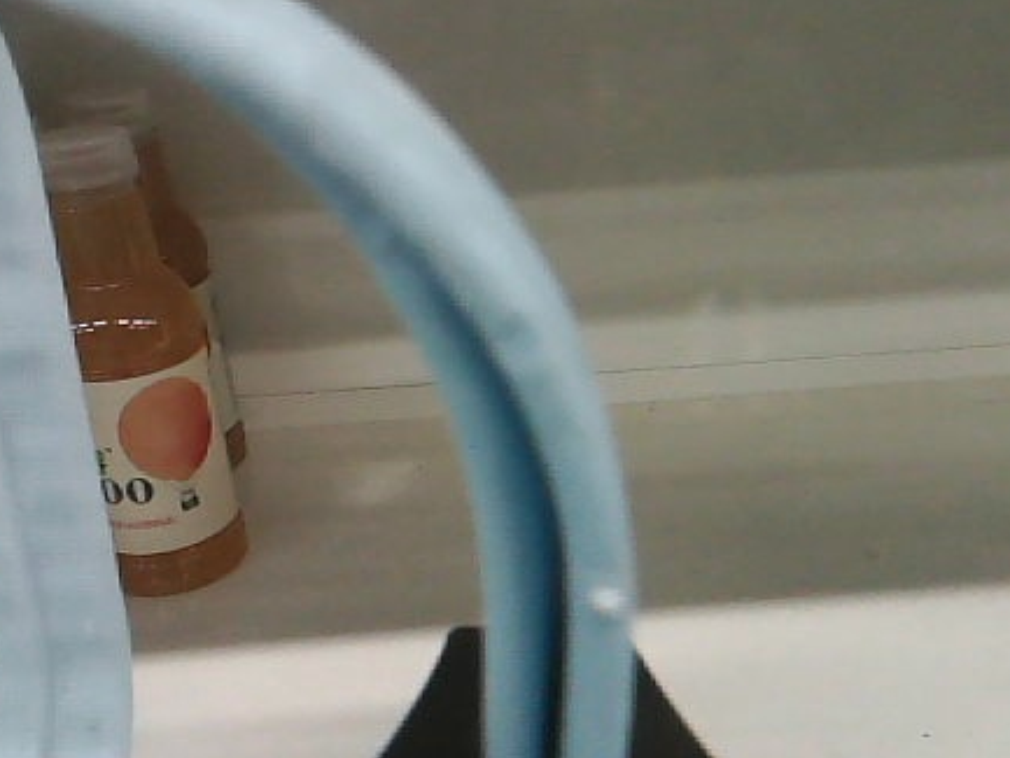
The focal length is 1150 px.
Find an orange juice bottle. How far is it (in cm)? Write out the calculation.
Position in the image: (134, 316)
Edge pixels: (97, 128), (189, 588)
Size in the image = √((189 − 97)² + (588 − 128)²) = 469 px
Physical size ≈ 19.0 cm
Distance = focal length × physical size / size in the image = 1150 × 19.0 / 469 = 46.6 cm
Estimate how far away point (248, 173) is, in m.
0.593
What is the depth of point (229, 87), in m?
0.073
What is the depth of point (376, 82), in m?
0.077
